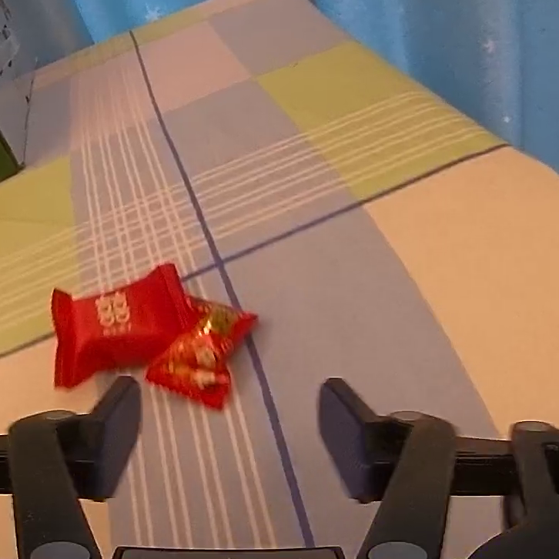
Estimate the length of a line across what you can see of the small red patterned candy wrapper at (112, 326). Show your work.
True size ~ 6.2 cm
Opposite edges: (57, 340), (191, 307)
Size in the image = sqrt((191 - 57)**2 + (340 - 307)**2) = 138 px
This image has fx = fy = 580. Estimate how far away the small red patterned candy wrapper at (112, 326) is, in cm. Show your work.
Depth = focal length * true size / size in the image = 580 * 6.2 / 138 = 26.1 cm
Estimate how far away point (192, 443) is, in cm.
22.3
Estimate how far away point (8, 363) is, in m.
0.283
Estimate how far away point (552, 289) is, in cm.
21.7
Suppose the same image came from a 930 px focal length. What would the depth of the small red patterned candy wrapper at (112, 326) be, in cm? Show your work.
Depth = focal length * true size / size in the image = 930 * 6.2 / 138 = 41.8 cm
